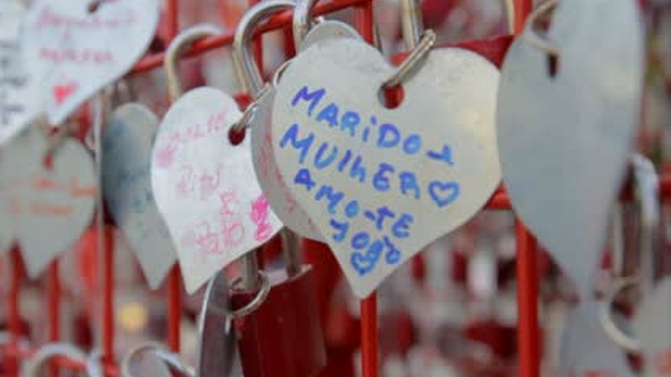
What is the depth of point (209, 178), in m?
0.531
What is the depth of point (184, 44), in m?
0.572
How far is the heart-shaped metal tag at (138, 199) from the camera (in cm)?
58.7
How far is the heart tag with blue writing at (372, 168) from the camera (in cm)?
47.8
